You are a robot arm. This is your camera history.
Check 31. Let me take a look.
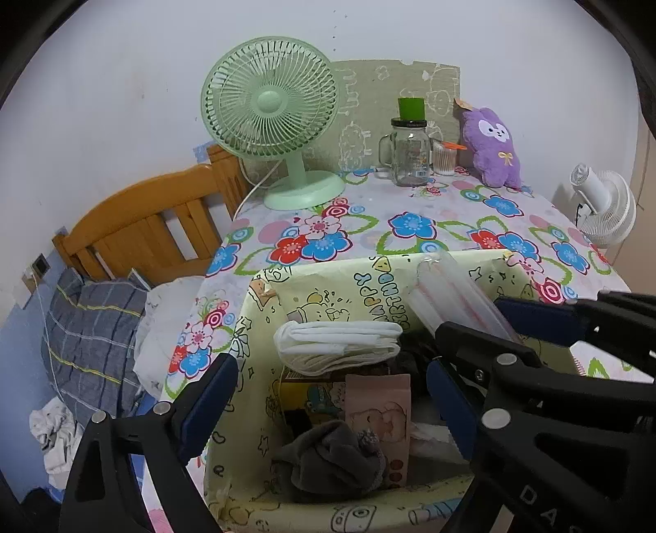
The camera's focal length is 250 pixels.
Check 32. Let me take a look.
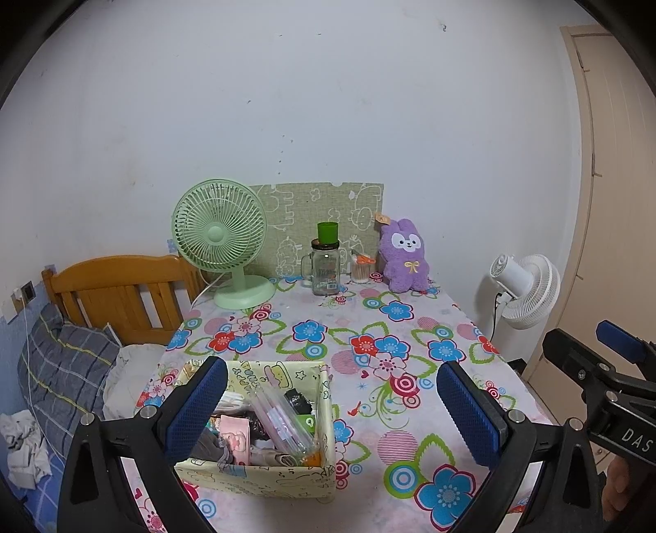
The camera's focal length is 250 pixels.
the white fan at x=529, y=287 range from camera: 0.67 m
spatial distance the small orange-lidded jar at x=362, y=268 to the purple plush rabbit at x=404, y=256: 0.13 m
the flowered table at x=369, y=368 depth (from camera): 0.43 m
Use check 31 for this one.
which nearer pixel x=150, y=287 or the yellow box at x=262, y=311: The yellow box at x=262, y=311
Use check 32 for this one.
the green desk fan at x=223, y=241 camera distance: 0.49 m
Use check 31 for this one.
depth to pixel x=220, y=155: 0.49 m
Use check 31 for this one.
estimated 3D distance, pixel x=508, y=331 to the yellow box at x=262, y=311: 0.15 m
